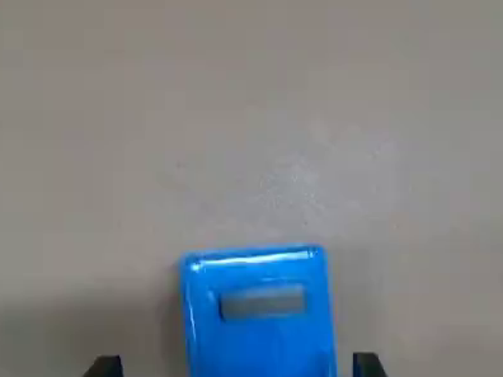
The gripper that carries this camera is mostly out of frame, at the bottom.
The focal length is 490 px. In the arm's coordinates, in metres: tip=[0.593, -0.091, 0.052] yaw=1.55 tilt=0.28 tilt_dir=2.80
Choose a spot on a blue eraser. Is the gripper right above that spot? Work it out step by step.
Blue eraser: at (264, 370)
Where the gripper would land: (240, 362)
Offset right in the image: about 0.008 m
Offset up in the image: about -0.002 m
Image right, in the arm's axes = (cos(yaw), sin(yaw)) = (cos(1.55), sin(1.55)) = (0.021, 1.000)
Image up, in the arm's axes = (-sin(yaw), cos(yaw)) = (-1.000, 0.021)
Move = offset right * image right + offset up * image up = 0.008 * (0.021, 1.000) + (-0.002) * (-1.000, 0.021) = (0.002, 0.008) m
New position = tip + move = (0.593, -0.091) + (0.002, 0.008) = (0.595, -0.083) m
Distance to move = sqrt(0.002^2 + 0.008^2) = 0.008 m
Lined up (within 0.02 m)? 0.008 < 0.02, so yes
